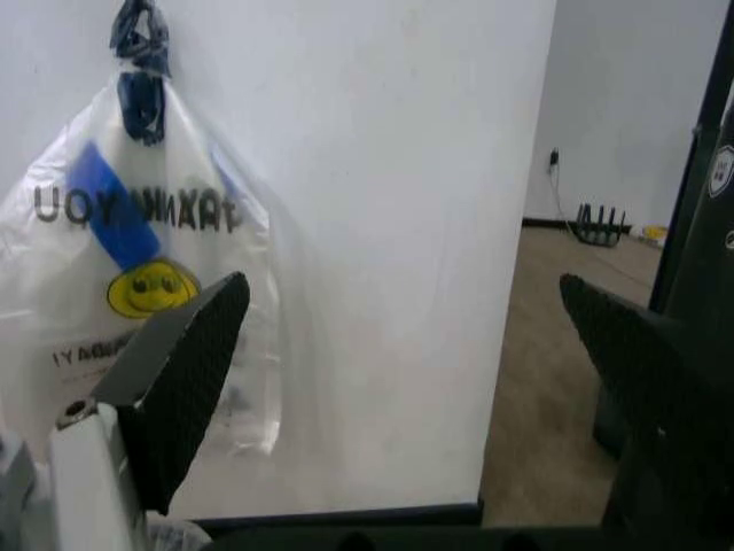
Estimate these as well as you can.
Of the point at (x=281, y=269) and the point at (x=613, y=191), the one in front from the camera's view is the point at (x=281, y=269).
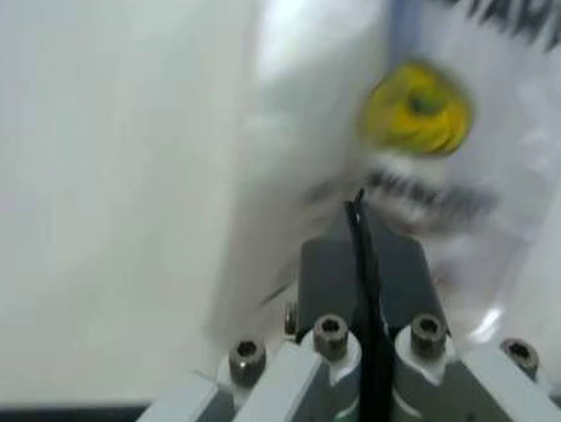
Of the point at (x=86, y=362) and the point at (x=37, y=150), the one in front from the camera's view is the point at (x=37, y=150).
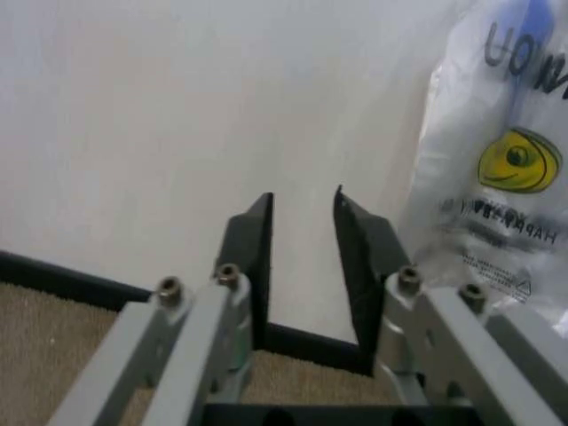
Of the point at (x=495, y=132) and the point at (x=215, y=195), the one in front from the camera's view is the point at (x=495, y=132).
